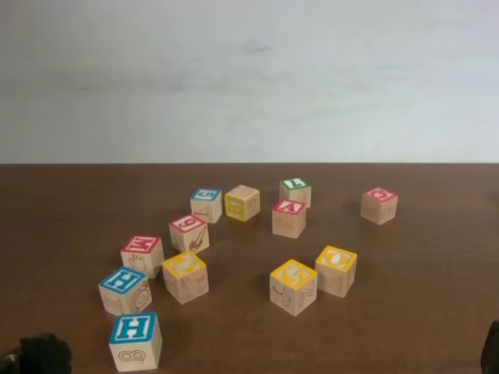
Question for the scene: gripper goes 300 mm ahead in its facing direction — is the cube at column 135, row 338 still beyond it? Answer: No.
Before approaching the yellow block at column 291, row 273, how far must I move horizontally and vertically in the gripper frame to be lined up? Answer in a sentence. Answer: Go 23 mm to the right and 124 mm down.
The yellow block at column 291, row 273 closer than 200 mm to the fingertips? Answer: No.
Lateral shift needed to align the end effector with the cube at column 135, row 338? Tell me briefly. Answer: Roughly 91 mm to the left.
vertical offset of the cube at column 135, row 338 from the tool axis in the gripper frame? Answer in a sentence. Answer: The gripper's vertical error to the cube at column 135, row 338, expressed in its own frame, is 129 mm down.
